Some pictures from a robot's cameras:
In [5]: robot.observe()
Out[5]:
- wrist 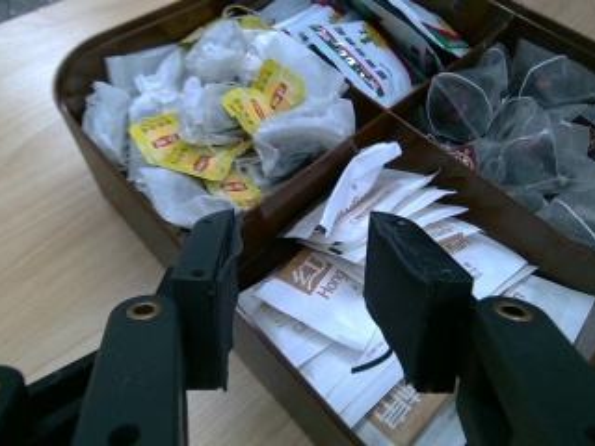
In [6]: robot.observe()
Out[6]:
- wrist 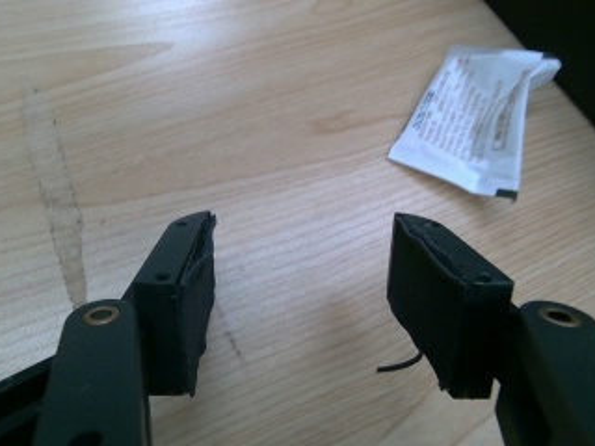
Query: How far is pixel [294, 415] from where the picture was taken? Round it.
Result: 11 cm.
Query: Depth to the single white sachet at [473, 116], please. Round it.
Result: 16 cm.
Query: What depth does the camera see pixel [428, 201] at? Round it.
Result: 15 cm.
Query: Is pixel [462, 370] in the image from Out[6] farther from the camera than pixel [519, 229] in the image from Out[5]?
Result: No.
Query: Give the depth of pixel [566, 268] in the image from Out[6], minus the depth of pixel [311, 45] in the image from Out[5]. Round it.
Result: -8 cm.
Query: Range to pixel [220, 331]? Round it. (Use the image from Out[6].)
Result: 11 cm.
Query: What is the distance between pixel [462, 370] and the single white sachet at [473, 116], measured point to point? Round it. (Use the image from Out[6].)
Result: 11 cm.
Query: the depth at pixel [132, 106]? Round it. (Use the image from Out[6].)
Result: 14 cm.
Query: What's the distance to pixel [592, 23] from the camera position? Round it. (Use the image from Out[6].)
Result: 17 cm.
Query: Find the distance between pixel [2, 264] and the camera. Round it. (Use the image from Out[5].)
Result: 20 cm.
